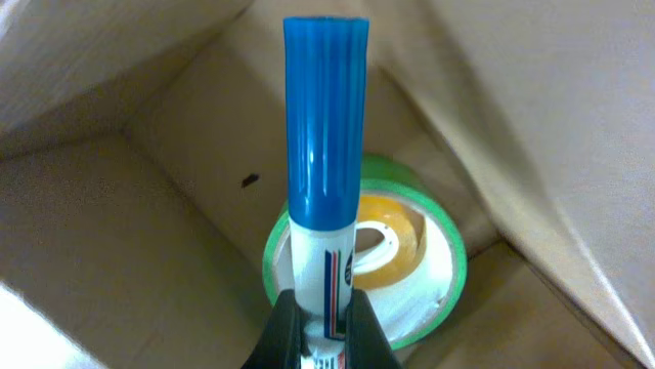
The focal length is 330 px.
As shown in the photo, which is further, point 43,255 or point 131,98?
point 131,98

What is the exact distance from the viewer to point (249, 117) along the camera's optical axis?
17.8cm

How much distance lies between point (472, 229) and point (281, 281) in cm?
11.5

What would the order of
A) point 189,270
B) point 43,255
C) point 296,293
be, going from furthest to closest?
point 189,270
point 43,255
point 296,293

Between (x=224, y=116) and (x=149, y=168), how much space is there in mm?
52

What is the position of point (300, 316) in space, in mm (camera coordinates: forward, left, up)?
(81, 6, -33)

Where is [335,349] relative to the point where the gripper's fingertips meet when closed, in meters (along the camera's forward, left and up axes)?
(-0.014, -0.003, -0.006)

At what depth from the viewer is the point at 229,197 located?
193mm

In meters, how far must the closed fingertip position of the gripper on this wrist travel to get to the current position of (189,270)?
0.10

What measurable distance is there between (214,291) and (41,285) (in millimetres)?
76

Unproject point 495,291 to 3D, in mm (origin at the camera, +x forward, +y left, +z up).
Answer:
(171, -89, -56)

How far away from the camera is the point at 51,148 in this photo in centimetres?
13.7

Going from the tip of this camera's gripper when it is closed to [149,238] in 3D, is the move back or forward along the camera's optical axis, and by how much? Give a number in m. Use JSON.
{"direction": "forward", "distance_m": 0.061}

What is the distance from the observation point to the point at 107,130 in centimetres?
16.8

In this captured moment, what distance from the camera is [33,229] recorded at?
4.47 inches

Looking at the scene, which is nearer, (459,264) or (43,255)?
(43,255)

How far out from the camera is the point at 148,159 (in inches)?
7.34

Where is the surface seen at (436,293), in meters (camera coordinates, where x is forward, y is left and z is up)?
(0.153, -0.052, -0.051)

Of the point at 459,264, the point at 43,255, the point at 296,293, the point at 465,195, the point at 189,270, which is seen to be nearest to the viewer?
the point at 296,293

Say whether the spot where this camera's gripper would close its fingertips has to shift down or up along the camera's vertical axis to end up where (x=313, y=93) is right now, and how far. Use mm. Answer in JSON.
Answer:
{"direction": "up", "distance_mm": 50}

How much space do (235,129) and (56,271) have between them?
100 millimetres

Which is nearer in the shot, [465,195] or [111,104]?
[111,104]

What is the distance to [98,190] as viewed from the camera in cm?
14.7

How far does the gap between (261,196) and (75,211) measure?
0.09 meters

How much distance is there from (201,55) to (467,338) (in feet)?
0.64

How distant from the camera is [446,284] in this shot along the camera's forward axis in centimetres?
14.9

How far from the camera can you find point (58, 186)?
131 mm
